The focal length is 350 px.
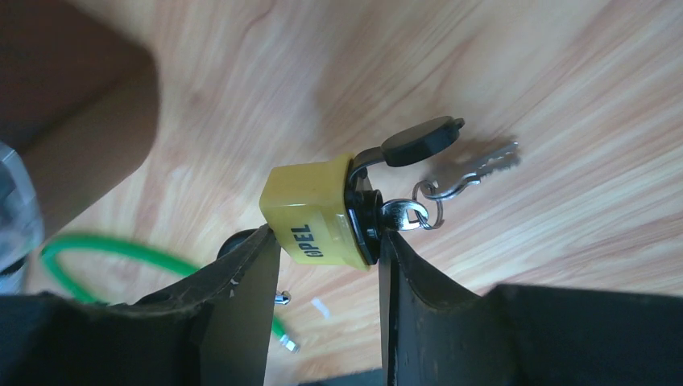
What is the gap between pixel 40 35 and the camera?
0.12 m

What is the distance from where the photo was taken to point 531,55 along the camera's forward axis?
0.11 meters

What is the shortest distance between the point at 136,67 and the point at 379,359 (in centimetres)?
32.5

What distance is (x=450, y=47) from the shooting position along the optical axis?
0.12m

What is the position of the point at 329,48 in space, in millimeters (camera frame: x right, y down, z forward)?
(-3, -52, 126)

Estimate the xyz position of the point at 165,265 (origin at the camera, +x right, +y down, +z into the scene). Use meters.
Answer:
(-0.143, 0.062, 0.285)

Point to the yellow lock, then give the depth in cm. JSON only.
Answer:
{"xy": [314, 211], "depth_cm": 12.0}

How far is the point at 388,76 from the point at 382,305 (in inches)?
3.25

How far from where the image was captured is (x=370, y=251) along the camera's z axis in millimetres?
129

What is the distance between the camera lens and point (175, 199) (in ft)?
0.73

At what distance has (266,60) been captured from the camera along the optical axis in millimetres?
136

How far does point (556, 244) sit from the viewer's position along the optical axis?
0.554 ft

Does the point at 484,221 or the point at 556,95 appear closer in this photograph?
the point at 556,95

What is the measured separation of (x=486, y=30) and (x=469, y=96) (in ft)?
0.08

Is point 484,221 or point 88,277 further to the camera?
point 88,277

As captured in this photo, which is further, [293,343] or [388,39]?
[293,343]

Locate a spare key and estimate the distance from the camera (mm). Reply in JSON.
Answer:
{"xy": [475, 173], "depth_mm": 150}

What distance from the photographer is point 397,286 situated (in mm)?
90

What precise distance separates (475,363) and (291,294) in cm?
25.3
